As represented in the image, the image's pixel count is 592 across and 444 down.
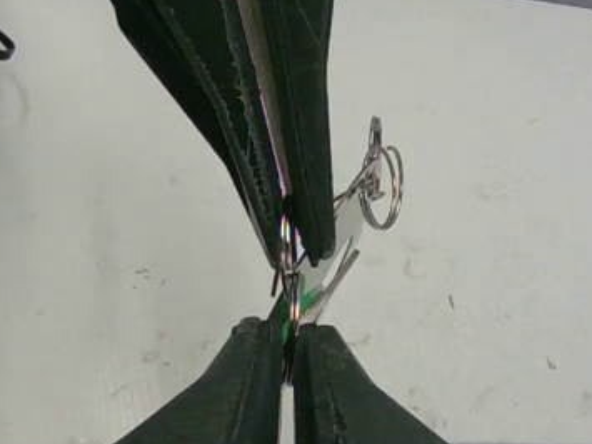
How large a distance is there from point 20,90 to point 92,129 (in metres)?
0.061

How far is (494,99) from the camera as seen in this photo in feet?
2.397

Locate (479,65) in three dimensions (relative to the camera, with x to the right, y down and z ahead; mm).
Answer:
(190, -161, 755)

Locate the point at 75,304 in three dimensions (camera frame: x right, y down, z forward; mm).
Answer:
(-141, 53, 463)

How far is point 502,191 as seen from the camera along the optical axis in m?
0.658

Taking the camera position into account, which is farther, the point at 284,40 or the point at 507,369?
the point at 507,369

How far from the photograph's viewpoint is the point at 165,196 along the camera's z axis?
0.534 meters

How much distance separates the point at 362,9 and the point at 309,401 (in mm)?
686

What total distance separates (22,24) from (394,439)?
581 millimetres

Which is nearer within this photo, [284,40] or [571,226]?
[284,40]

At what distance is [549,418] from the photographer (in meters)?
0.533

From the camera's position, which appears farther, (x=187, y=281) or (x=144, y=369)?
(x=187, y=281)

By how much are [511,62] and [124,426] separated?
1.844 feet

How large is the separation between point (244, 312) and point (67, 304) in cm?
11.7

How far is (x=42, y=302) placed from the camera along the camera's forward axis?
1.498ft

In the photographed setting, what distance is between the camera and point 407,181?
62.5 centimetres

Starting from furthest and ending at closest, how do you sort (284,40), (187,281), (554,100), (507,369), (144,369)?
(554,100), (507,369), (187,281), (144,369), (284,40)

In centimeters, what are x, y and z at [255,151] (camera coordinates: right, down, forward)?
(-0.8, -1.4, 14.3)

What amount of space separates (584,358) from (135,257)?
1.191 ft

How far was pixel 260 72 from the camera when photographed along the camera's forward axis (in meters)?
0.141

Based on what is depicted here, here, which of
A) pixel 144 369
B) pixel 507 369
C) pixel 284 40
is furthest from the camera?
pixel 507 369

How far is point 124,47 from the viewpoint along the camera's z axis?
1.985 ft

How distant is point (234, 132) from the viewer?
140 mm
